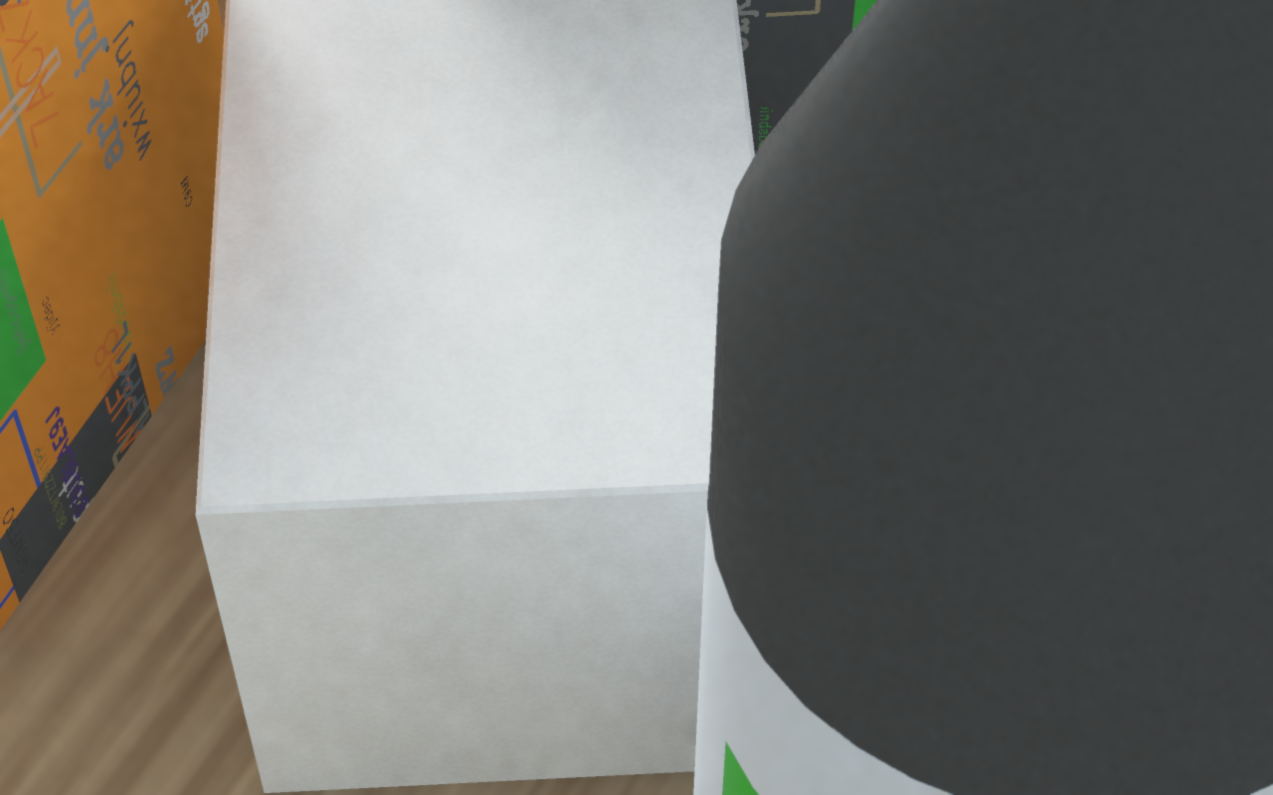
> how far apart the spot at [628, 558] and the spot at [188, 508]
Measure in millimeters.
~117 mm
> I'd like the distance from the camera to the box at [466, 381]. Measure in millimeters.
357 mm or so.
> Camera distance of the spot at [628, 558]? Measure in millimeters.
The spot at [628, 558] sits about 359 mm away.
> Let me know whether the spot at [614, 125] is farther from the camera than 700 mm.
No.
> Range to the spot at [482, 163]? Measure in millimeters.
Estimated at 383 mm.
